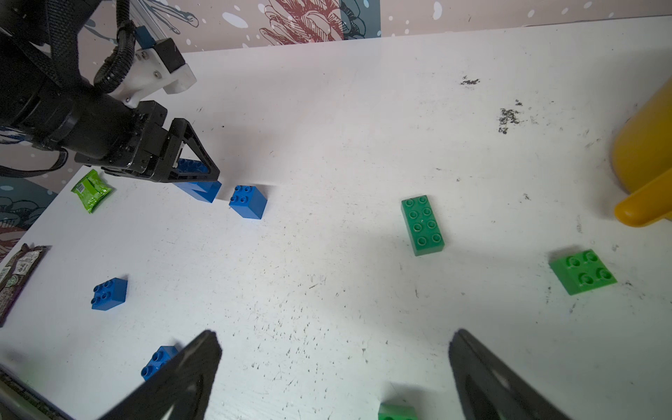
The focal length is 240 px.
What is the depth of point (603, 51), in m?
0.361
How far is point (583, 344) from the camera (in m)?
0.215
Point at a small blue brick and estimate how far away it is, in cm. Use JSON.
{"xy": [108, 292], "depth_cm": 32.9}
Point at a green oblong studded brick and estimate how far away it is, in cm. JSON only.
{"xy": [425, 235], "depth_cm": 27.2}
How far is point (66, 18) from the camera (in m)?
0.163
